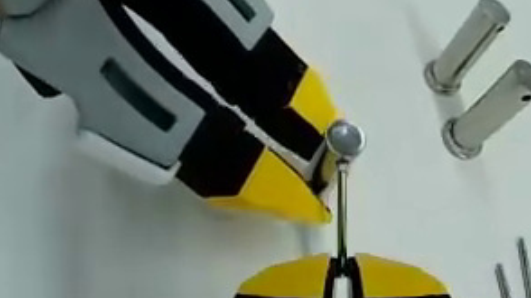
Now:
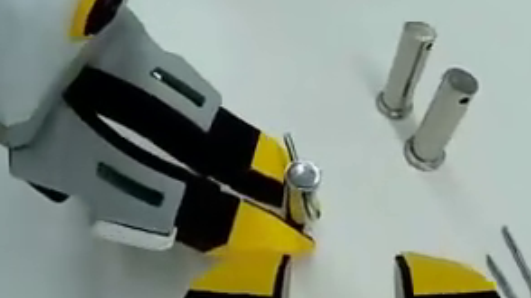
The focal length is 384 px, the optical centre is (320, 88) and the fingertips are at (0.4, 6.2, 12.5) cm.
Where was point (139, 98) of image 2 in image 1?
out of view
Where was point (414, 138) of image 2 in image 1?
[457, 120]
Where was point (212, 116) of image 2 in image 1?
[258, 36]
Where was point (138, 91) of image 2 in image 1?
out of view
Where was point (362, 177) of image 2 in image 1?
[397, 149]
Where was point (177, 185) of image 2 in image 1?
[195, 110]
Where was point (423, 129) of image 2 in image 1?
[470, 114]
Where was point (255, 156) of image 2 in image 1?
[296, 93]
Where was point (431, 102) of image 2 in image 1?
[489, 89]
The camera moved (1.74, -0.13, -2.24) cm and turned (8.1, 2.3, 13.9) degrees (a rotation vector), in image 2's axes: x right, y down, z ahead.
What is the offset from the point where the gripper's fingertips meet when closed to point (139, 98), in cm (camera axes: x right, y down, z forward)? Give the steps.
In image 1: out of view, so can't triangulate
Estimated depth ≈ 14.3 cm
Right of the camera ≈ -7.3 cm
Down from the camera ≈ 0.4 cm
Offset = (right, down, depth) - fingertips = (-7.3, 0.4, 14.3) - (0.4, 6.2, 12.5) = (-7.7, -5.8, 1.8) cm
Between the fingers? no
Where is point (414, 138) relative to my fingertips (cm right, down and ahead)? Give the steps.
In image 1: (457, 120)
Lens distortion: too large to triangulate
Estimated depth ≈ 22.3 cm
Right of the camera ≈ 5.6 cm
Down from the camera ≈ 3.0 cm
Offset = (right, down, depth) - fingertips = (5.6, 3.0, 22.3) - (0.4, 6.2, 12.5) = (5.2, -3.2, 9.8) cm
Between the fingers? no
